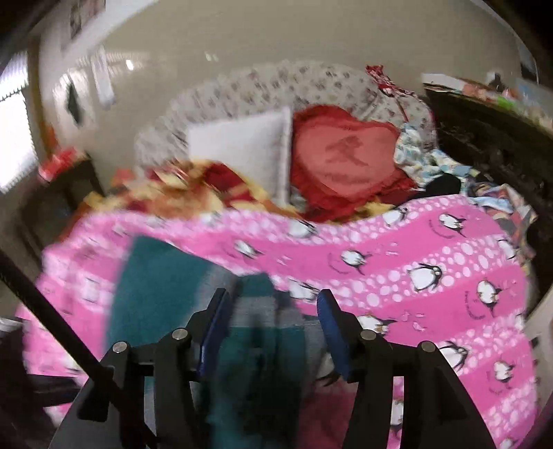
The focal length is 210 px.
camera to pixel (x=433, y=248) distance pls 10.2 inches.
Tell me how far it is between pixel (x=210, y=241) and pixel (x=433, y=248). 15.4 inches.
Guess how far pixel (x=312, y=397) is from the lens. 5.9 inches.
Could you estimate how far pixel (x=414, y=290) is from the camera? 9.6 inches.
Tell me which of pixel (x=210, y=241) and pixel (x=397, y=147) sits nearer to the lens. Pixel (x=210, y=241).
Quick one: depth of pixel (x=153, y=230)? 18.2 inches.
Can you measure pixel (x=414, y=290) to pixel (x=153, y=230)? 21.4 inches.
